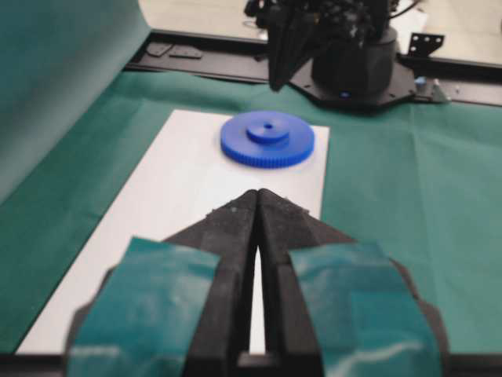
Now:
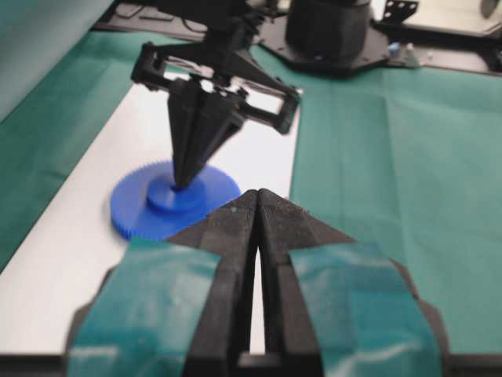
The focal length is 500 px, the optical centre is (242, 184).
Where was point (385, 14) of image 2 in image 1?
[411, 48]
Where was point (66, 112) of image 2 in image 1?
[100, 152]
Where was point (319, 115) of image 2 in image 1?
[347, 153]
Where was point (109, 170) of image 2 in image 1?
[142, 209]
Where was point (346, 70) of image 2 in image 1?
[372, 106]
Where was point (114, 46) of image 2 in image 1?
[145, 86]
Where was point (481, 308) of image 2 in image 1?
out of view
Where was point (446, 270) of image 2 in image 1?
[478, 313]
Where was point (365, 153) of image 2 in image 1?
[393, 191]
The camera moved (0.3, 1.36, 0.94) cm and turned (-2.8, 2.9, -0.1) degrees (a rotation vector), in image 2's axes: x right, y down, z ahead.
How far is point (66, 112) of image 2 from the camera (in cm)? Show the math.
Same point in image 1: (100, 152)
Lens distortion: small
Without the rotation = (100, 152) rotated by (2.8, -2.9, 0.1) degrees = (72, 126)
Shift in y = 126 - 112 = 14 px
Pixels from centre = 126 - 184 = -58 px
Depth = (focal length * move down - pixels from centre * move ahead) / shift = (500 * 1.36 - (-58) * 0.94) / 14 = (680 - (-54.52)) / 14 = 734.52 / 14 = 52.5 cm
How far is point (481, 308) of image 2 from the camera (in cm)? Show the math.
Same point in image 1: out of view, so can't triangulate
Depth: about 34.6 cm
